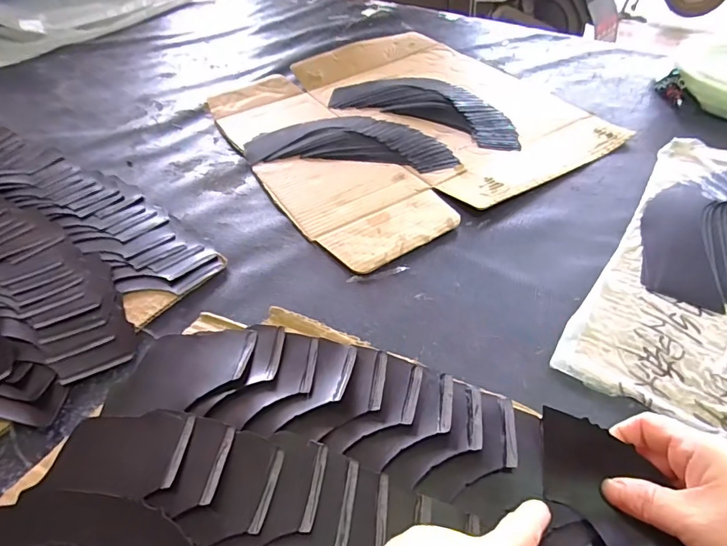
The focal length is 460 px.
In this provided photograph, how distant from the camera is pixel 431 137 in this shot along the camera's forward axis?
22.53 inches

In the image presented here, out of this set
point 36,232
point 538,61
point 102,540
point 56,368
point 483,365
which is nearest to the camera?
point 102,540

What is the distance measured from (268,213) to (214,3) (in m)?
0.839

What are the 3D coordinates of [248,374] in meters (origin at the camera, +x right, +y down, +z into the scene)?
(-0.082, 0.073, 0.341)

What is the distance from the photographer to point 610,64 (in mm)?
679

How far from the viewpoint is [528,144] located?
1.777 feet

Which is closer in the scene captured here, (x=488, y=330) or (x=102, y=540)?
(x=102, y=540)

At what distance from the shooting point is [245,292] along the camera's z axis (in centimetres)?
42.8

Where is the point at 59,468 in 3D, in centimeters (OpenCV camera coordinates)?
(-19.4, 12.5, 31.2)

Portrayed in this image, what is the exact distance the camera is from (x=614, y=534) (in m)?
0.234

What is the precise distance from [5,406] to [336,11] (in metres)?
0.898

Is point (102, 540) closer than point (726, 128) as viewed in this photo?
Yes

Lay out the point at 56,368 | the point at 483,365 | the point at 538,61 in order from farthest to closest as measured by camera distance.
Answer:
the point at 538,61, the point at 56,368, the point at 483,365

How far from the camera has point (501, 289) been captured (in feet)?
1.291

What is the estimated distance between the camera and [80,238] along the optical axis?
49.6 cm

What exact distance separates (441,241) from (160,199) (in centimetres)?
32.8

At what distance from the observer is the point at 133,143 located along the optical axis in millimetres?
665

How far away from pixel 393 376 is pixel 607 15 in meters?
2.533

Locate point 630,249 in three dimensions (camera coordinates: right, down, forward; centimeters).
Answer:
(24.3, -2.1, 39.8)

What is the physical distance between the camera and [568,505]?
9.88 inches

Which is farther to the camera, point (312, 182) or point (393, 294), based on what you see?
point (312, 182)

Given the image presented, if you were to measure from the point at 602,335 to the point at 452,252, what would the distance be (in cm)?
15.0

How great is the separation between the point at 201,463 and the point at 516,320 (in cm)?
25.1
